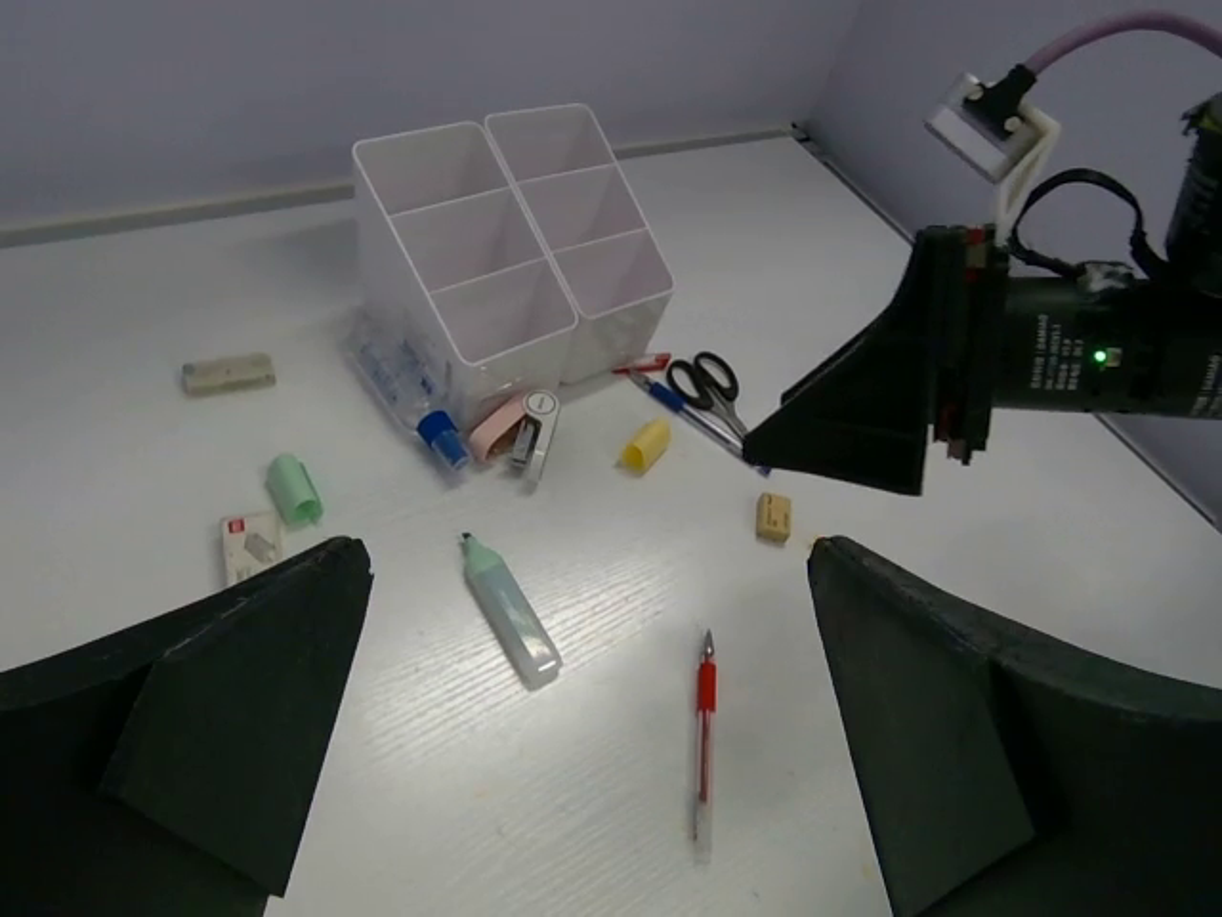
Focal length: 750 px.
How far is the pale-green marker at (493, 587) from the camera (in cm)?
46.3
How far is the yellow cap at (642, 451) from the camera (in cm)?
57.2
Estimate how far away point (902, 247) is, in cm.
81.6
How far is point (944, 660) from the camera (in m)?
0.090
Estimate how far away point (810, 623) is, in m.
0.501
